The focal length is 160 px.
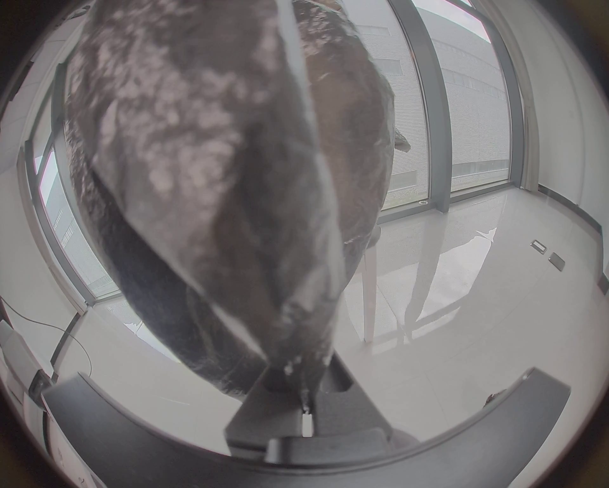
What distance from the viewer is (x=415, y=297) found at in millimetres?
578

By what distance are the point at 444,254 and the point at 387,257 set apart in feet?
1.036

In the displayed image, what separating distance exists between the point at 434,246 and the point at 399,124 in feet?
2.615

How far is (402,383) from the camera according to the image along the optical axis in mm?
350

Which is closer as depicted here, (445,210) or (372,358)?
(372,358)

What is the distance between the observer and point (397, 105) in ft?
2.505

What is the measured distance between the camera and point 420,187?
3.456 feet

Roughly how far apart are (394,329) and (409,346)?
8.3 cm

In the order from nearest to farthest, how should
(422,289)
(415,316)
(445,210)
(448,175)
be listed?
(415,316)
(422,289)
(448,175)
(445,210)

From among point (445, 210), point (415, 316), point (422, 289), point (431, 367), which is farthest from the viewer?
point (445, 210)

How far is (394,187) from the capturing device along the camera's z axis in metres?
1.045

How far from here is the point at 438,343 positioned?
15.80 inches

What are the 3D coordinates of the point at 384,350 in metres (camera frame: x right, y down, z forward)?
(0.267, 0.353, 0.455)

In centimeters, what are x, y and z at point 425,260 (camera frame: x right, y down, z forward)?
(61.1, 8.0, 71.4)

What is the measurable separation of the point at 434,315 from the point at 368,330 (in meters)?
0.287

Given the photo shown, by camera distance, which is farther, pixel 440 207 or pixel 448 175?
pixel 440 207

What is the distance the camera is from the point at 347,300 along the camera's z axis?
0.674 meters

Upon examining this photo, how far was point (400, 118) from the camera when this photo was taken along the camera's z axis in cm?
80.6

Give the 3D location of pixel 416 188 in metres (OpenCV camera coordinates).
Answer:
(0.846, -0.419, 1.053)

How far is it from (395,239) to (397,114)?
0.810 meters

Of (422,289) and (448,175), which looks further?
(448,175)

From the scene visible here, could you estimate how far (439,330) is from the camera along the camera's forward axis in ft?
1.418

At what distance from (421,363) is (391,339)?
0.133m
